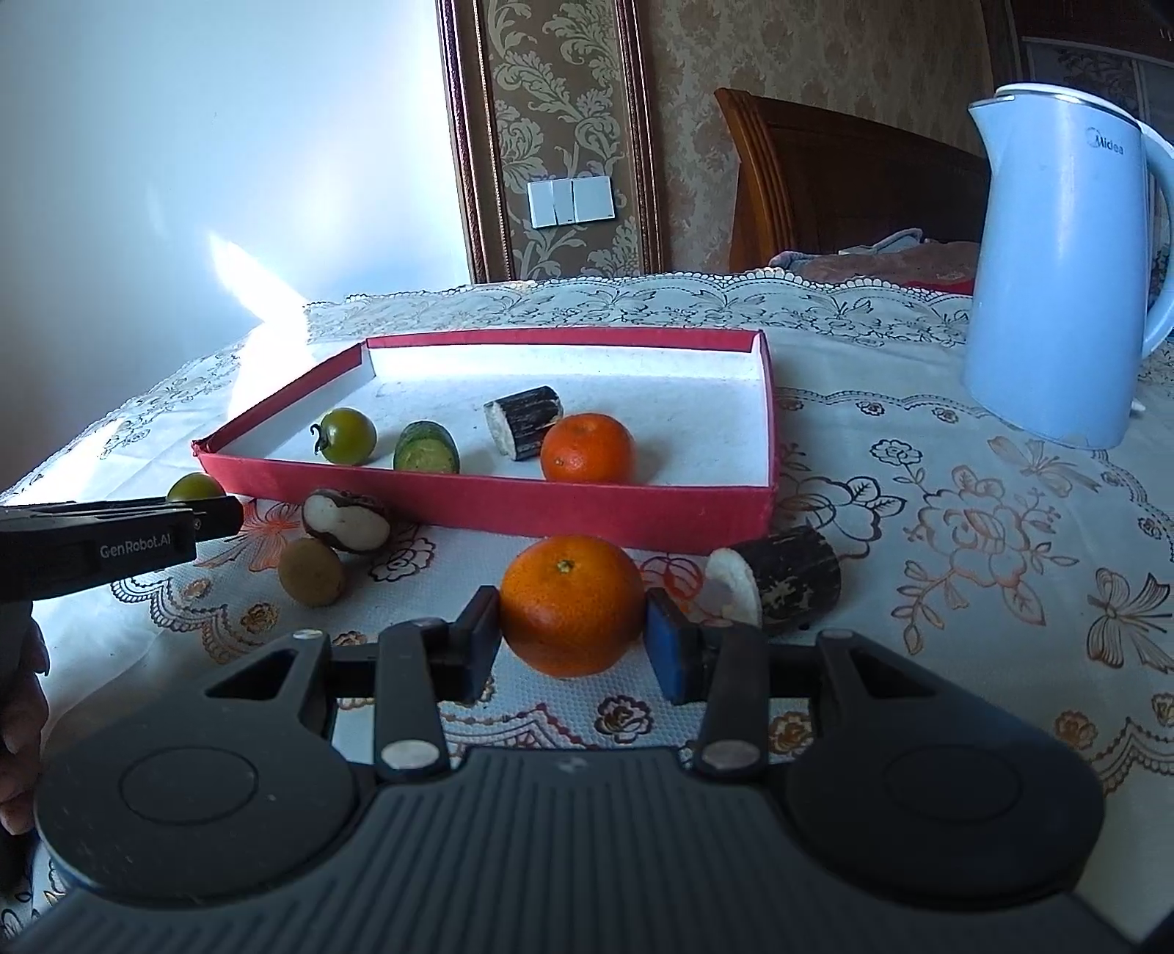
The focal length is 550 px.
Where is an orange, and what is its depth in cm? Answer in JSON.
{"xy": [572, 594], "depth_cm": 12.7}
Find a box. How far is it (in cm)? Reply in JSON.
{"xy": [690, 392], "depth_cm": 33.9}
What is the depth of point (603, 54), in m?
0.852
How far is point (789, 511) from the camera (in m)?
0.227
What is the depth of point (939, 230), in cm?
141.0
